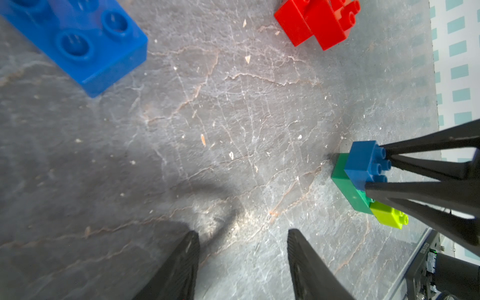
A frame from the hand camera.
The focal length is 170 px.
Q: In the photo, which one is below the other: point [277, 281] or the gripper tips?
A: point [277, 281]
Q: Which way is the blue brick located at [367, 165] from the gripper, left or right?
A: right
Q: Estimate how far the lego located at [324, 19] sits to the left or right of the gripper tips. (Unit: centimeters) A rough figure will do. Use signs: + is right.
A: 6
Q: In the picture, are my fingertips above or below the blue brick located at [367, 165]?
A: below
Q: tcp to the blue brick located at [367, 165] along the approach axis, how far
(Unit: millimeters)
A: 60
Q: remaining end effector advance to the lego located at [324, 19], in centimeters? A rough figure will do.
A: 9
